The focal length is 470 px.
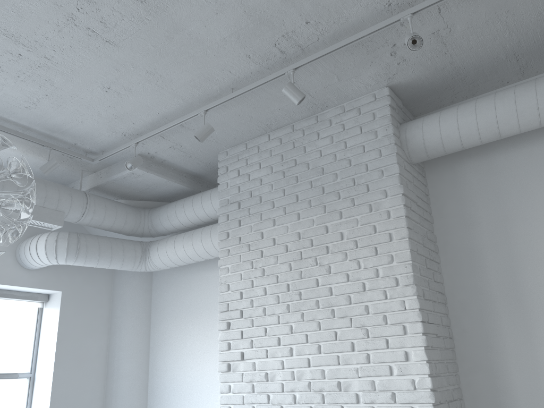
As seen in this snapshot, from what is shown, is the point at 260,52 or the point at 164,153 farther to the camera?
the point at 164,153

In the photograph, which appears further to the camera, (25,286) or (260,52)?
(25,286)

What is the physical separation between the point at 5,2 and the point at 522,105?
3060 millimetres

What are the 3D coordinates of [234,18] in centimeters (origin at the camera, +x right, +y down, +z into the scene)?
(-22, -107, 272)

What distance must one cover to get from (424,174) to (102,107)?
2.52 meters

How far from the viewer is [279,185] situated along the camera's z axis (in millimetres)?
3790

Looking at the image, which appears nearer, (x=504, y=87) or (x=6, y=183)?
(x=504, y=87)

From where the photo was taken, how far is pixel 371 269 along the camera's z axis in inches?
124

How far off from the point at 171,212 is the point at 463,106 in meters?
2.84

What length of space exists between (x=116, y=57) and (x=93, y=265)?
2.25 m

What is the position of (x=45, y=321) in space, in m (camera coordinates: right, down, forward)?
(-2.30, 1.19, 4.79)

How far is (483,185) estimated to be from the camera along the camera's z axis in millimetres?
3422

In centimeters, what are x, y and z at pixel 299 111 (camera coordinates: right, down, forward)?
(22, -73, 372)

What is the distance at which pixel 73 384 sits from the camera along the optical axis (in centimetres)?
462

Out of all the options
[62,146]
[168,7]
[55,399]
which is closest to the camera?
[168,7]

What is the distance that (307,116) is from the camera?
3789mm

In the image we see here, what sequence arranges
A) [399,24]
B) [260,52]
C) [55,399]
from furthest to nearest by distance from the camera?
[55,399], [260,52], [399,24]

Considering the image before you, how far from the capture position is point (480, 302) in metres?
3.24

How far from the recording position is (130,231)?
480cm

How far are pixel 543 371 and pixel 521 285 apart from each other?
54cm

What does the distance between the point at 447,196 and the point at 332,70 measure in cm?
129

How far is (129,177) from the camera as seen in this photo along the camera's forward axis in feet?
14.5

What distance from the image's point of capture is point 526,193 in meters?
3.24
